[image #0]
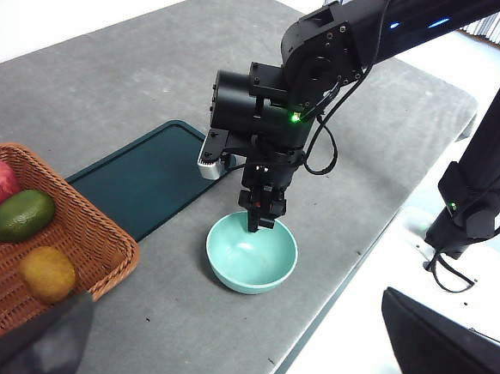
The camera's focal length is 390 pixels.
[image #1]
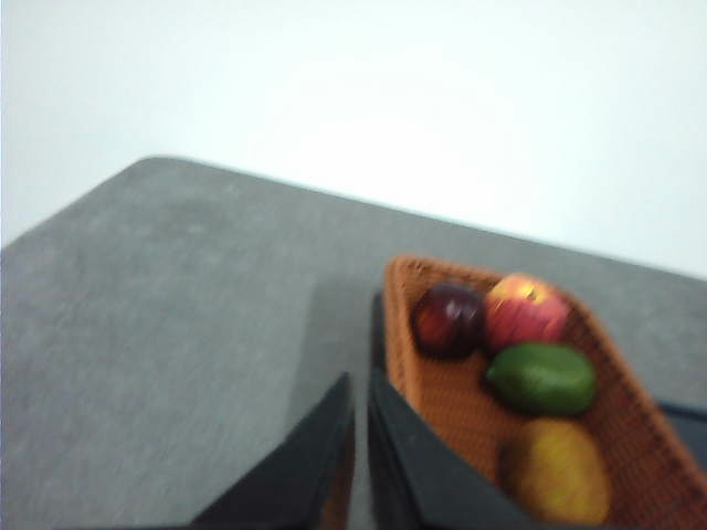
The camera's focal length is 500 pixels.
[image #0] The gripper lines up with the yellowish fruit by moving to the left.
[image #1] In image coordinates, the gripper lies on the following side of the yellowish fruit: left.
